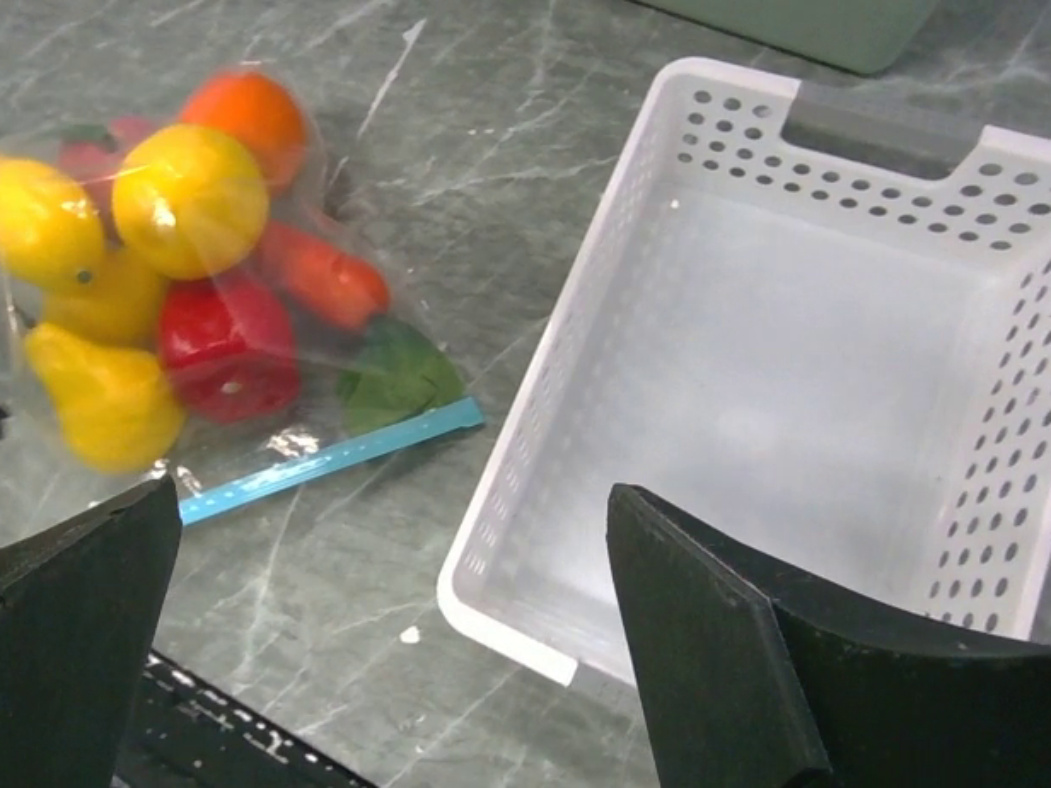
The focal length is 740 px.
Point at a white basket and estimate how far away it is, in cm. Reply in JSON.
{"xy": [816, 362], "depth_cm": 38.8}
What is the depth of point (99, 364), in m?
0.381
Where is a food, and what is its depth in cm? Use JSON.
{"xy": [224, 341], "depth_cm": 37.0}
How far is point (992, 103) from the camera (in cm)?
41.5
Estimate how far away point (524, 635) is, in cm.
29.8
